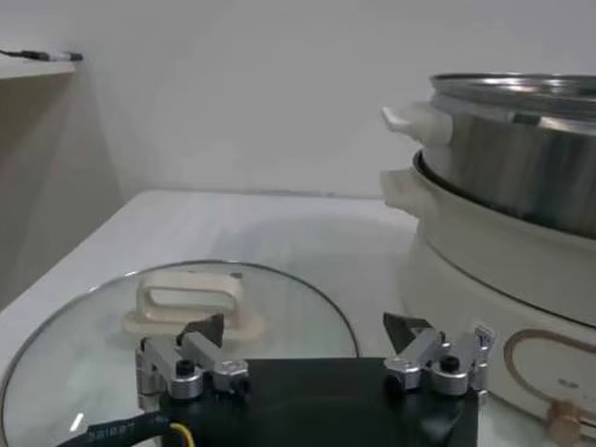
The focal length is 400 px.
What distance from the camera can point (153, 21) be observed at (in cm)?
61.0

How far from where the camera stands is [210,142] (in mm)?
681

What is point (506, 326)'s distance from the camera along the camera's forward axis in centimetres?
27.8

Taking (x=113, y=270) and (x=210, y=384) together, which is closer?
(x=210, y=384)

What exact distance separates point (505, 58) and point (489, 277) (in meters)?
0.466

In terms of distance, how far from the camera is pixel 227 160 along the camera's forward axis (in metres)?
0.692

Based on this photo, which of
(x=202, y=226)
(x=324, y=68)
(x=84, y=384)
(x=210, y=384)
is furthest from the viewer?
(x=324, y=68)

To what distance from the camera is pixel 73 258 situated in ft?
1.566

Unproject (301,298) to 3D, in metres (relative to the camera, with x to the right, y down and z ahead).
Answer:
(0.003, 0.078, 0.415)

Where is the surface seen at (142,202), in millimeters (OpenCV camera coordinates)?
(-256, -35, 646)

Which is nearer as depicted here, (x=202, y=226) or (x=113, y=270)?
(x=113, y=270)

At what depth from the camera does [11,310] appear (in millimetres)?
378

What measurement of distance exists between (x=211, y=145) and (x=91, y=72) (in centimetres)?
22.7

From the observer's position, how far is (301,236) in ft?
1.821

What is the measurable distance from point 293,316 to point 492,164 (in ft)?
0.734

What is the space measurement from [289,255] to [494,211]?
28.5 cm

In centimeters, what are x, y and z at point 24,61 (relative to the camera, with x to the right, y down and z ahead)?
(-38.1, -22.6, 54.0)

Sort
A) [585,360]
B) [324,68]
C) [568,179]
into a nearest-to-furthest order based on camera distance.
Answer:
[568,179]
[585,360]
[324,68]

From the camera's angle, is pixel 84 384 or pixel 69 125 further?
pixel 69 125

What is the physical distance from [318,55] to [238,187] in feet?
0.840

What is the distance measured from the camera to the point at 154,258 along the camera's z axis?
0.485m

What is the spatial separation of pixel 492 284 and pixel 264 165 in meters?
0.475

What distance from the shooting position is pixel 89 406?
0.929 ft
